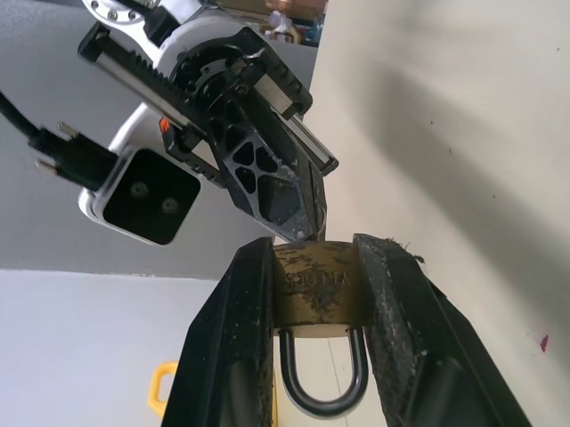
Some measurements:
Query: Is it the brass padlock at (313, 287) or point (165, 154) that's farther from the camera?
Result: Point (165, 154).
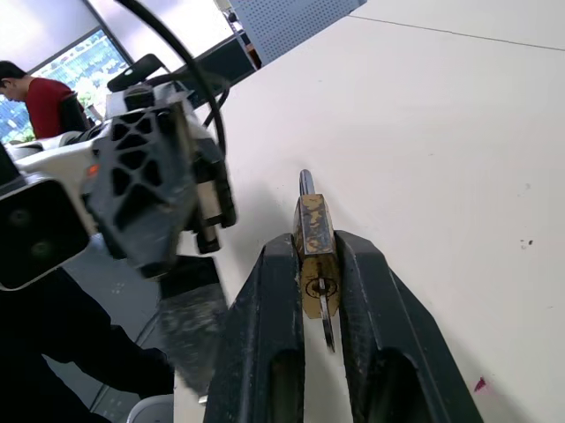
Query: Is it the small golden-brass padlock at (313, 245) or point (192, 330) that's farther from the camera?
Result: Point (192, 330).
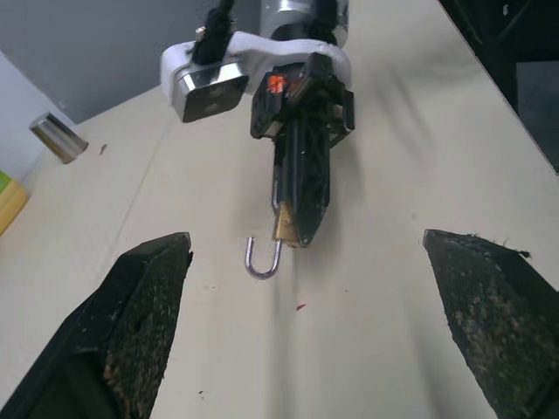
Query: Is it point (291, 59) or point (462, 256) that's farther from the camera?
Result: Point (291, 59).
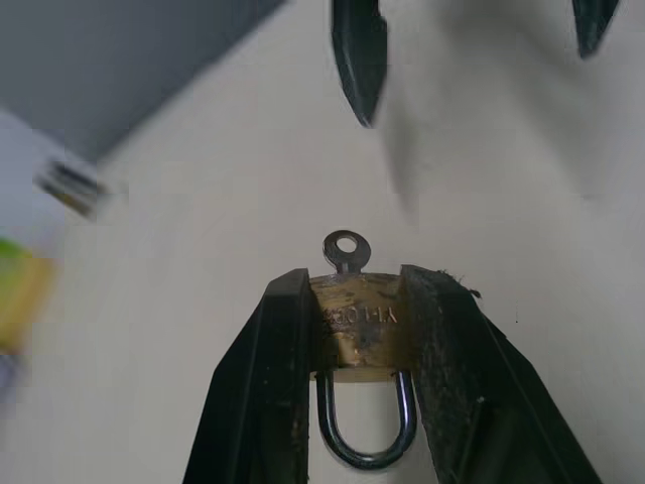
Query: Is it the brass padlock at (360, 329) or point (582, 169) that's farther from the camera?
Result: Point (582, 169).
